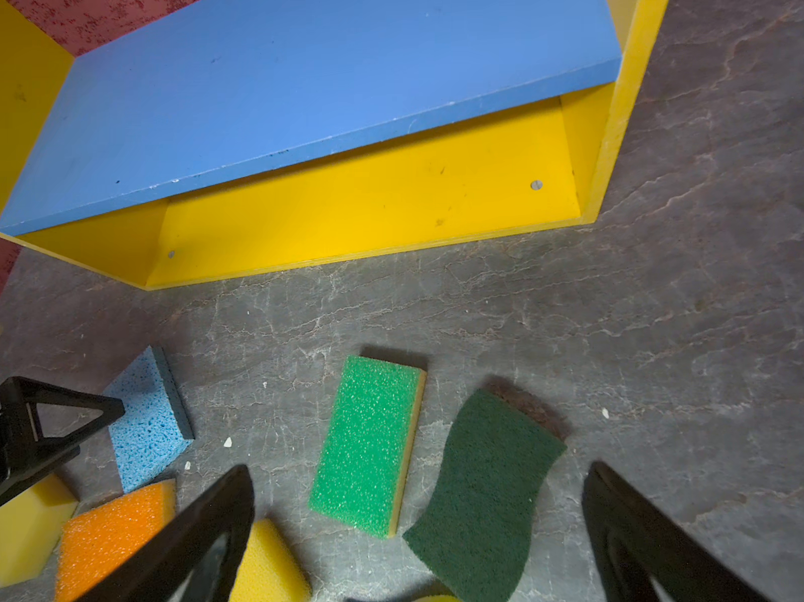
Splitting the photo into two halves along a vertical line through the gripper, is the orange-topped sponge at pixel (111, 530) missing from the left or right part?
Right.
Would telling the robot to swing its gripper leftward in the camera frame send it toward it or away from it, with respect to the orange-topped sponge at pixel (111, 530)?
Toward it.
